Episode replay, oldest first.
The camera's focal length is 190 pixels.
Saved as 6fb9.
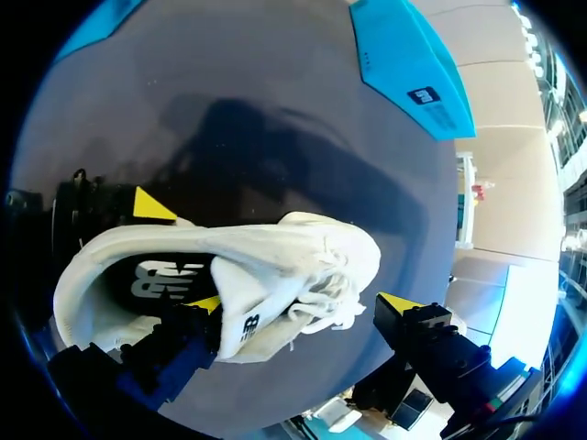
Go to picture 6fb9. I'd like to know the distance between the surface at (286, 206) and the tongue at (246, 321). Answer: 14.3 cm
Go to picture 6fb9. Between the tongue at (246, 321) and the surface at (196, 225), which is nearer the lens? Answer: the tongue at (246, 321)
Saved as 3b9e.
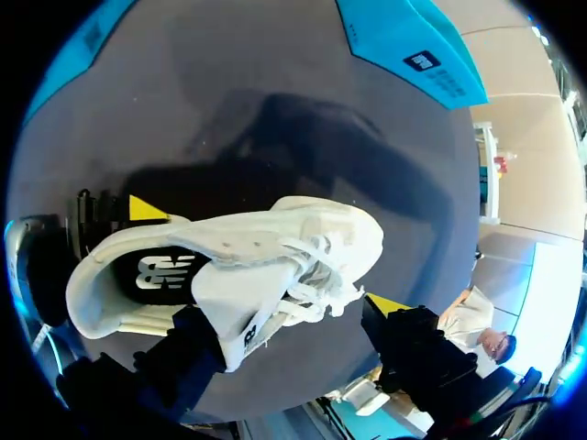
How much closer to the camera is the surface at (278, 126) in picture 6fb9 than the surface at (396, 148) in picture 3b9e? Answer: 8.2 cm
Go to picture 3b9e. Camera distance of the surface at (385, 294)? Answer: 30.8 cm
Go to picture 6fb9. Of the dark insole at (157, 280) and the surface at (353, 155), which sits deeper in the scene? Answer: the surface at (353, 155)
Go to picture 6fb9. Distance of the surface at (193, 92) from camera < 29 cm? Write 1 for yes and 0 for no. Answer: 1
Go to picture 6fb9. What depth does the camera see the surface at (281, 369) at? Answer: 22.1 cm
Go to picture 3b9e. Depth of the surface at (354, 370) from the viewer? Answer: 31.7 cm
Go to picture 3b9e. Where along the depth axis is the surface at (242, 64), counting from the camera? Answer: 15.5 cm
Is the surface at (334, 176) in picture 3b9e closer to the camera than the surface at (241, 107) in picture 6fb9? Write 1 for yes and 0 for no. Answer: 0
